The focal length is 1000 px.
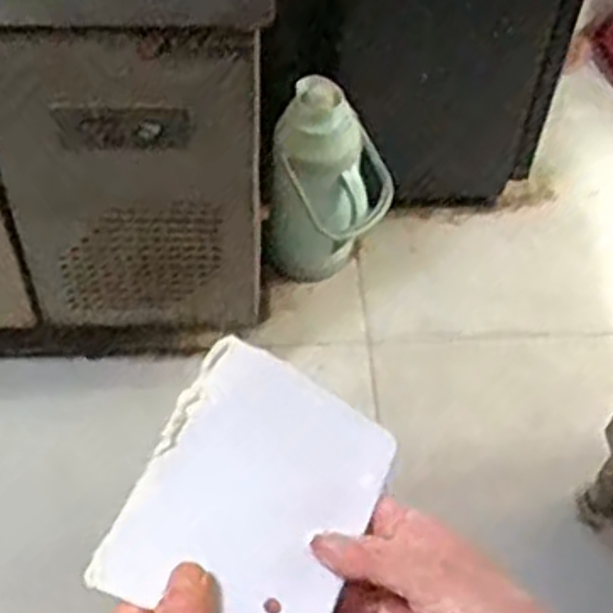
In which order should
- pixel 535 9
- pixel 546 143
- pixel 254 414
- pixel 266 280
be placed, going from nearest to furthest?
1. pixel 254 414
2. pixel 535 9
3. pixel 266 280
4. pixel 546 143

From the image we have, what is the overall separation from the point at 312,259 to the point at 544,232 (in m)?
0.435

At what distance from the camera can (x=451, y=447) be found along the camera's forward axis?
1.741 m

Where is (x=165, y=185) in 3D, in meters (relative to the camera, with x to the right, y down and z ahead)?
(-0.189, -0.160, 1.340)

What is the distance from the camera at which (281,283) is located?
176.1cm

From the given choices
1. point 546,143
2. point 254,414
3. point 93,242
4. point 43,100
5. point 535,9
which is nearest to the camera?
point 254,414

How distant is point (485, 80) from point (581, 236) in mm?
363

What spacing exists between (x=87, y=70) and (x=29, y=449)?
75.3cm

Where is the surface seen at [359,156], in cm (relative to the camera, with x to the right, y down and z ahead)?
(8.4, -23.9, 165.9)

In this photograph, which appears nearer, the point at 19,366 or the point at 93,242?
the point at 93,242

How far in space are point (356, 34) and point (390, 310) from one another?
1.512 feet

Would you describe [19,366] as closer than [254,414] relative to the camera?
No

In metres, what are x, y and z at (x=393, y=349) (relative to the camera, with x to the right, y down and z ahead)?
(0.151, 0.077, 1.760)

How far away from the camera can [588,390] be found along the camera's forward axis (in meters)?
1.737

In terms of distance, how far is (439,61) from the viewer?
66.44 inches

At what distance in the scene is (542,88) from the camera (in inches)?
66.76

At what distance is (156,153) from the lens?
4.272 ft

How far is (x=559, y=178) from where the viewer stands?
1.996 metres

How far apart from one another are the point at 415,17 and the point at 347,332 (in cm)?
52.4

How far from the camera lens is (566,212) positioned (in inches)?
74.93

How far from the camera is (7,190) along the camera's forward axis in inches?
52.18

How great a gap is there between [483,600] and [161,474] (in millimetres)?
142

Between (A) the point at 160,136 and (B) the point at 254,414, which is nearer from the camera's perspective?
(B) the point at 254,414
